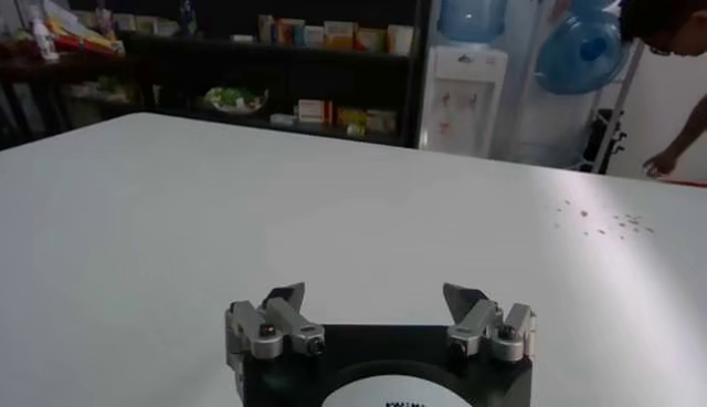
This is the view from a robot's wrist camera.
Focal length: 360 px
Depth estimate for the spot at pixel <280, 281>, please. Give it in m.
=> About 0.327 meters.
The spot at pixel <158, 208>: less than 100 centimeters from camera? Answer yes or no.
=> Yes.
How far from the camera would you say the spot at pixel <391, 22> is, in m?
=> About 1.738 meters.
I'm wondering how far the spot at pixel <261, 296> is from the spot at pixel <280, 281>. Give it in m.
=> About 0.024 meters.
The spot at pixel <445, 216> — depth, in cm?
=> About 44.1 centimeters.
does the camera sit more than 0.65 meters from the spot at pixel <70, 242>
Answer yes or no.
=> No.
